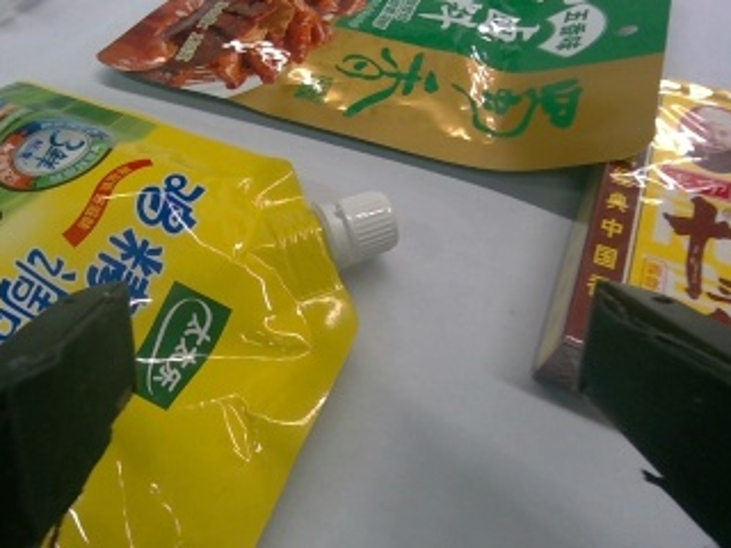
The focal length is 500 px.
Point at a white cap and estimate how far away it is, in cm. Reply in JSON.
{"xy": [357, 227], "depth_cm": 14.7}
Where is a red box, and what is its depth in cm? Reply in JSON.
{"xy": [700, 245], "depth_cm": 13.8}
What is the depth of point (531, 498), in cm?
12.8
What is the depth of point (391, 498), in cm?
12.9
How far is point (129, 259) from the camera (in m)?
0.147
